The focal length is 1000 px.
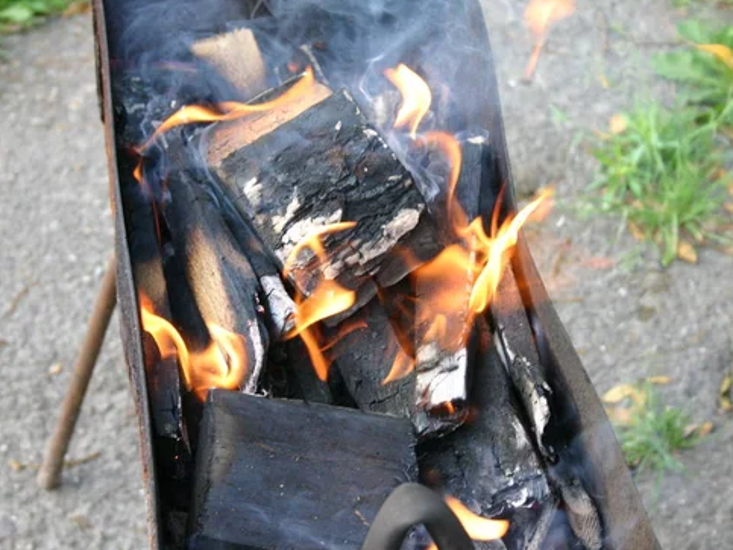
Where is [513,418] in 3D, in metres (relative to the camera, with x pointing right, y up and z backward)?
(0.25, -0.24, -1.68)

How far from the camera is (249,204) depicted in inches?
70.9

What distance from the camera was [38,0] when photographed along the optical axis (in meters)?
3.97

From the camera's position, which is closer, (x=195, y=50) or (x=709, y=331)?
(x=195, y=50)

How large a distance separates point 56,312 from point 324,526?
1.78 metres

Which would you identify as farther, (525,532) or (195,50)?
(195,50)

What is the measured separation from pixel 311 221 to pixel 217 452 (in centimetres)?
47

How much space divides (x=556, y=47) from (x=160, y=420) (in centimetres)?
277

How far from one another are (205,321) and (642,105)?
2333 millimetres

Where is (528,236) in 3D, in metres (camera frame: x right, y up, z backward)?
(0.53, 0.13, -3.26)

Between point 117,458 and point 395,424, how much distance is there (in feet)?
4.39

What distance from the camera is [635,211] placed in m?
3.26

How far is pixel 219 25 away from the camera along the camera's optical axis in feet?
8.02

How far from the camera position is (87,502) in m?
2.59

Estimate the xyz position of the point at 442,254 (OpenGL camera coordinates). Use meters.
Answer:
(0.14, 0.04, -1.87)

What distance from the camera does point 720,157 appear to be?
343 centimetres

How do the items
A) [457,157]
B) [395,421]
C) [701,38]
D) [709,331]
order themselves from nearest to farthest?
[395,421] → [457,157] → [709,331] → [701,38]

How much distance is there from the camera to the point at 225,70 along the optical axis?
2.18 m

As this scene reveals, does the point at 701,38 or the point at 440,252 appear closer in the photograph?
the point at 440,252

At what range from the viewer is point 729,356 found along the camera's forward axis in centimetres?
293

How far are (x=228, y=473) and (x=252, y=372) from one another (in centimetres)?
23

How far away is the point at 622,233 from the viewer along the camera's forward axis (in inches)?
129

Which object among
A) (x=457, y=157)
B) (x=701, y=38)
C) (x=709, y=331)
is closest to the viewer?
(x=457, y=157)
